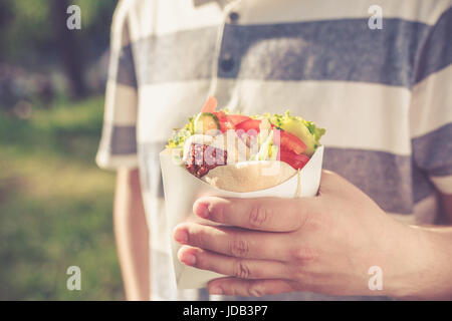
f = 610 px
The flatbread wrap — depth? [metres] ~0.439 m
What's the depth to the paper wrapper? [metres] ~0.444 m
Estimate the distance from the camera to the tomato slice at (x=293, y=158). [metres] ~0.439 m
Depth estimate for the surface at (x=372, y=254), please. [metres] ~0.457 m
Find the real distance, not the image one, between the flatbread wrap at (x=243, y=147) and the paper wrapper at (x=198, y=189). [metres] ~0.044 m
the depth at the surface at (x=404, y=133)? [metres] ~0.496 m
